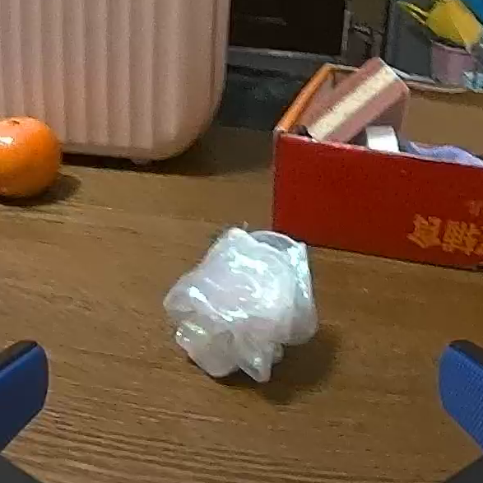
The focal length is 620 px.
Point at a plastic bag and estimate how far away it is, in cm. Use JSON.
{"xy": [241, 304], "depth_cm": 23.9}
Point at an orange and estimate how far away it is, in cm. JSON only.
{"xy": [17, 152], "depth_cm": 40.9}
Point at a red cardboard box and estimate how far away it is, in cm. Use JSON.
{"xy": [341, 197], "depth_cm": 37.0}
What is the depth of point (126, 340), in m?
0.292
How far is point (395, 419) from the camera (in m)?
0.250
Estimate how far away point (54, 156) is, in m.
0.432
